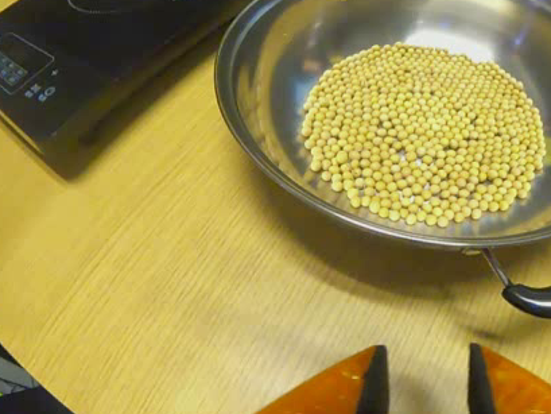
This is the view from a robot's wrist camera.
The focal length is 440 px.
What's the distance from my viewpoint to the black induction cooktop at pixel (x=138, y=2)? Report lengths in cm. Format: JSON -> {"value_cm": 33.1}
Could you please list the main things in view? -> Metal pan, yellow beans, black cooktop, wooden table, orange gripper fingers
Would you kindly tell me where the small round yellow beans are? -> The beans are in the shiny metal pan.
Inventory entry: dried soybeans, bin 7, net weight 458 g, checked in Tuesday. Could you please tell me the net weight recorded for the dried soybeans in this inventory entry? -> The recorded net weight is 458 g.
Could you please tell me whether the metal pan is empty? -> No, the pan is not empty.
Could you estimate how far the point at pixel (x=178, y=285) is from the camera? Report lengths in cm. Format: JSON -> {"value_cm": 23.7}
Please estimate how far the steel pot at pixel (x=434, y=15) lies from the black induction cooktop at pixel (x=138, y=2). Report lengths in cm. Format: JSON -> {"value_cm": 26.0}
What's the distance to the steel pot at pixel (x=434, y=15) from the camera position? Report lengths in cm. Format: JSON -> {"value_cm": 30.9}
